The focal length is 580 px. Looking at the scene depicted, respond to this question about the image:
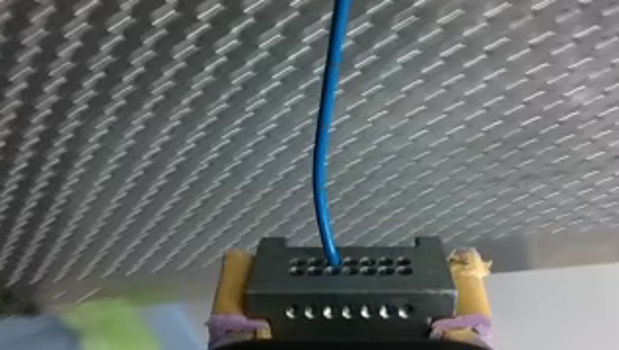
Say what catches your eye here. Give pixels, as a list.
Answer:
- blue cable [324, 133]
- black connector [349, 282]

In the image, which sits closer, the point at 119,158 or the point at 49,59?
the point at 49,59

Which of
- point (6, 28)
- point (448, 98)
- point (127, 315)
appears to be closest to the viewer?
point (6, 28)

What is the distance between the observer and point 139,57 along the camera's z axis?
254mm

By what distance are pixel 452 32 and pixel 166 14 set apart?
0.115m

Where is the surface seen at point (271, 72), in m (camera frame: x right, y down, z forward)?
(-0.017, -0.045, 0.261)

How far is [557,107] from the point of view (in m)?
0.275

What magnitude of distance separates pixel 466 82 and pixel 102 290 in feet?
1.125

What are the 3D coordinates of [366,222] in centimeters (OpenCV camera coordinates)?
(3.7, 3.1, 37.6)

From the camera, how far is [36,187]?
340 millimetres

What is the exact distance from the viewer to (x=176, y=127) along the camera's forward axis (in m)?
0.295

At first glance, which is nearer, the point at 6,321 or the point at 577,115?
the point at 577,115

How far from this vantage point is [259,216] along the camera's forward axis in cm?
36.7

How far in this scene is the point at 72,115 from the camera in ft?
0.954

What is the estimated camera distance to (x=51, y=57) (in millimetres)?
261

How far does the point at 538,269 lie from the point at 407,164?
0.188 metres

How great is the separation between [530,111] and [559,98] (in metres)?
0.015

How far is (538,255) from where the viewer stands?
41.4cm
